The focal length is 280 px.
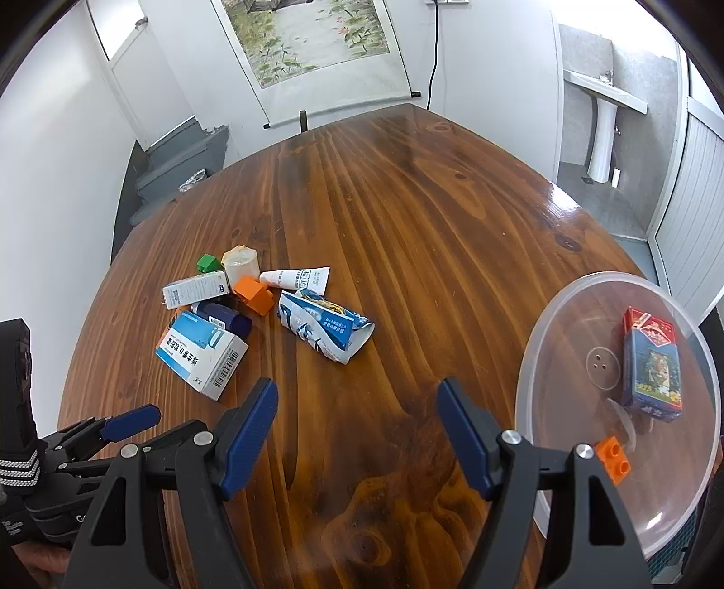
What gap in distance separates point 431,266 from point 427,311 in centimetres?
5.1

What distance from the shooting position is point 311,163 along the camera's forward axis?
1.543 feet

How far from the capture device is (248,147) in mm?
1288

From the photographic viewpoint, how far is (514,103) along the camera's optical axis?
764 millimetres

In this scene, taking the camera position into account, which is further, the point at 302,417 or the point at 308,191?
the point at 308,191

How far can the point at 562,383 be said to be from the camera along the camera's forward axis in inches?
6.04

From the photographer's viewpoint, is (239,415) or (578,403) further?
(578,403)

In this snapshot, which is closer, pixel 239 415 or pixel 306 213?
pixel 239 415

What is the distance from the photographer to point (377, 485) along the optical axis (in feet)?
0.508

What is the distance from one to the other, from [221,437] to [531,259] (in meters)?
0.268

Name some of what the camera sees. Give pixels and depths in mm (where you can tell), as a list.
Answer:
- clear round container [565, 317]
- playing-card box [652, 367]
- small orange brick [614, 459]
- table [407, 204]: 314 mm

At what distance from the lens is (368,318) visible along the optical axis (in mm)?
233

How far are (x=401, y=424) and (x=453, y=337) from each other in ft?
0.247

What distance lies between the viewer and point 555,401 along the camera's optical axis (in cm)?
14.9

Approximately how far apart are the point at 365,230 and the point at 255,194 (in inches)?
10.97

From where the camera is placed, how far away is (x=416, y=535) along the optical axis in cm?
12.8

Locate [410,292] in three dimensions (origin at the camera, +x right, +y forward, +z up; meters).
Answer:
(0.046, 0.237, 0.015)

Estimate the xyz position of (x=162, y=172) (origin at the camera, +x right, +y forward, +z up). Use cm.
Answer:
(-121.1, 127.1, 85.6)
